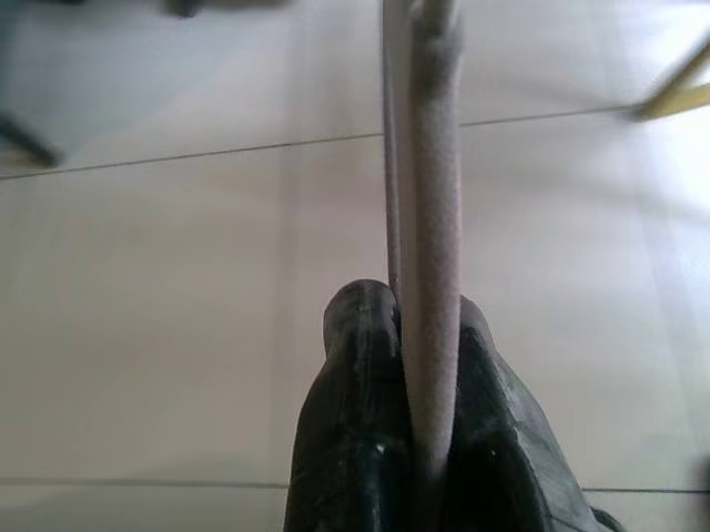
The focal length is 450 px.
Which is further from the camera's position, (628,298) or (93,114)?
(93,114)

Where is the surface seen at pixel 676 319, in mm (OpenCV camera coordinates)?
(415, 72, 568)

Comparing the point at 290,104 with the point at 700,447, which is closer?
the point at 700,447

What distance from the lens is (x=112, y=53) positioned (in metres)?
0.844

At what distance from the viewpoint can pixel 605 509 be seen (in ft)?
1.735

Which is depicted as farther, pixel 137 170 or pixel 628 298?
pixel 137 170

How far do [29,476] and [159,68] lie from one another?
0.762m

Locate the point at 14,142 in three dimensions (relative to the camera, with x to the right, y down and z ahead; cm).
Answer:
(-61.7, -22.0, 80.3)

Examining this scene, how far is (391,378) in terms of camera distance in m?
0.064

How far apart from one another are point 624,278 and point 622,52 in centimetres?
36.1

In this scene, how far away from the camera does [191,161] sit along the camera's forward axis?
770 millimetres

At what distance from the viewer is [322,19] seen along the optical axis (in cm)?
79.1

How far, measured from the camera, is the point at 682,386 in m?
0.549

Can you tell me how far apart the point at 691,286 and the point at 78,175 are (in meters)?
0.986

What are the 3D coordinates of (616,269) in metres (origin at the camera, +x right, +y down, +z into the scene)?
(0.351, 0.008, 0.593)

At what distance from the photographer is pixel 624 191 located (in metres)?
0.616

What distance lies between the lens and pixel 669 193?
1.986 feet

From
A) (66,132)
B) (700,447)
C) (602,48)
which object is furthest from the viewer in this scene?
(66,132)

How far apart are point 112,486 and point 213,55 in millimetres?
769

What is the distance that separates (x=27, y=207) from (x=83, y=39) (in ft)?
1.142

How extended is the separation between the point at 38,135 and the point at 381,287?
0.989 m

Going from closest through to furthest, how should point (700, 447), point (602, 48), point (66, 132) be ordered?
point (700, 447), point (602, 48), point (66, 132)

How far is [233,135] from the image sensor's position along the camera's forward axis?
768mm
